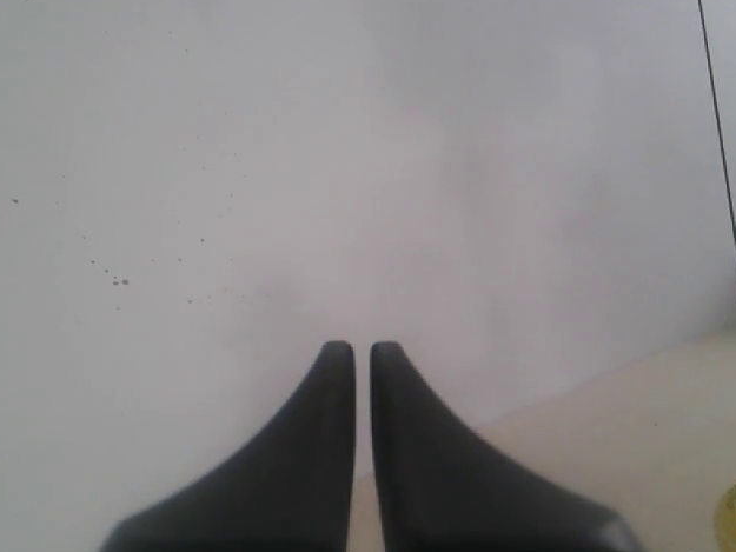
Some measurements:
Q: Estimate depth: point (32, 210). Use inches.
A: Point (32, 210) appears at a camera distance of 23.0 inches.
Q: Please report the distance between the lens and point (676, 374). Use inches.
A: Seen from the camera, point (676, 374) lies at a depth of 37.0 inches.
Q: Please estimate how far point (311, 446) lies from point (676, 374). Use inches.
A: As the crow flies, point (311, 446) to point (676, 374) is 39.2 inches.
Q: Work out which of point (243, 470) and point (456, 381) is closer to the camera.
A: Looking at point (243, 470) and point (456, 381), the camera sits closer to point (243, 470).
